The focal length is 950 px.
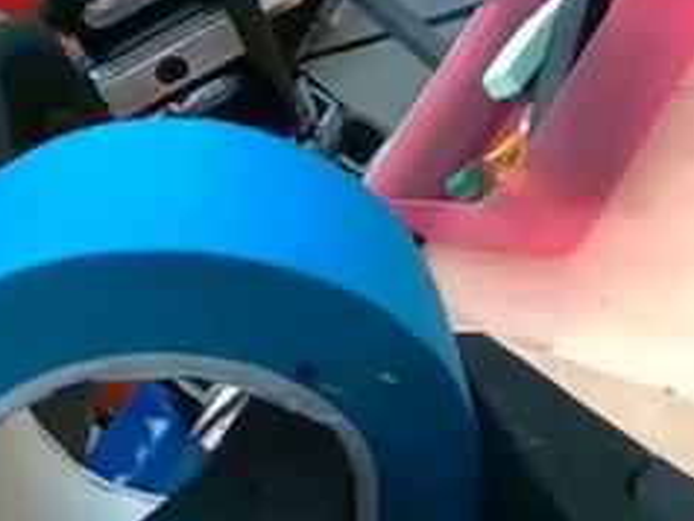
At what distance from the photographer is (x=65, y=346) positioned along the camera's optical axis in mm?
79

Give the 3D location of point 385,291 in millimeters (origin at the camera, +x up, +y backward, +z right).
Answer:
(-3, -83, 3)

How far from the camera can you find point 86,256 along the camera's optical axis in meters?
0.07

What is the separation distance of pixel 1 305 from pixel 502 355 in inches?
2.00

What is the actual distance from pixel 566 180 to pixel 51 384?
507 mm

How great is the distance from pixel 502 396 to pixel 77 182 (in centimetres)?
4.3

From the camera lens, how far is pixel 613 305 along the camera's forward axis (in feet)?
1.69

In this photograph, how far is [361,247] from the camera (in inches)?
3.46

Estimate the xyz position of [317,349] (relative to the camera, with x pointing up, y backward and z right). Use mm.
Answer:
(-7, -80, -3)

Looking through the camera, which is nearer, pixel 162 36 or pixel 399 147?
pixel 162 36

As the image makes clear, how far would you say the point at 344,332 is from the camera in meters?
0.08

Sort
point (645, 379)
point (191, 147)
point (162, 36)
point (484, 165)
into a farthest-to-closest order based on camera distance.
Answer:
point (484, 165)
point (645, 379)
point (162, 36)
point (191, 147)

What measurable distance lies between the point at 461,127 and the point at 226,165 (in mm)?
653

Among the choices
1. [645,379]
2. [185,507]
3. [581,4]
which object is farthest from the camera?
[581,4]

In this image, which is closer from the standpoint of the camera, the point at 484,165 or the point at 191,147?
the point at 191,147

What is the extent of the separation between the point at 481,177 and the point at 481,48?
107mm

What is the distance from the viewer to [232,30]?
0.597 feet

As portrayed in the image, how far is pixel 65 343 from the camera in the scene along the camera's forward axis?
0.08 m

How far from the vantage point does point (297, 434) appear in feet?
0.26

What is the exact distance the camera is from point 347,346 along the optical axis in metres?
0.08

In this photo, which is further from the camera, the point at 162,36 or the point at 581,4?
the point at 581,4

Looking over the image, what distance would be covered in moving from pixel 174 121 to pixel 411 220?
0.59 m

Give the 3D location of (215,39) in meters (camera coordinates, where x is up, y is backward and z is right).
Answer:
(0.042, -0.180, -0.025)
